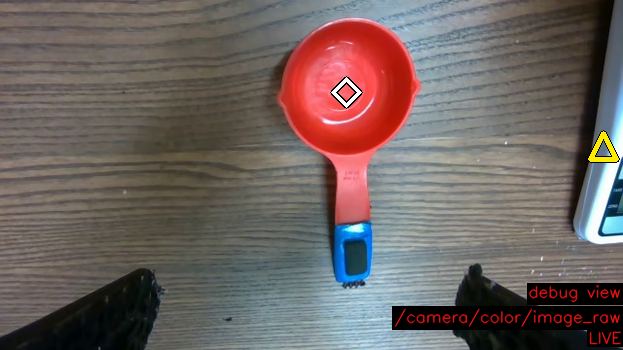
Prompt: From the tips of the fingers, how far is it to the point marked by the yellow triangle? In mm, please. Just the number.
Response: 192

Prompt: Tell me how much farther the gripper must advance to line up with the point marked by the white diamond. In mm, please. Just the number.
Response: 107

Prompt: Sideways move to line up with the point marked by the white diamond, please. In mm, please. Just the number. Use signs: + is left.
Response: -20

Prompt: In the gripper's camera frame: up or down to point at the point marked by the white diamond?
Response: up

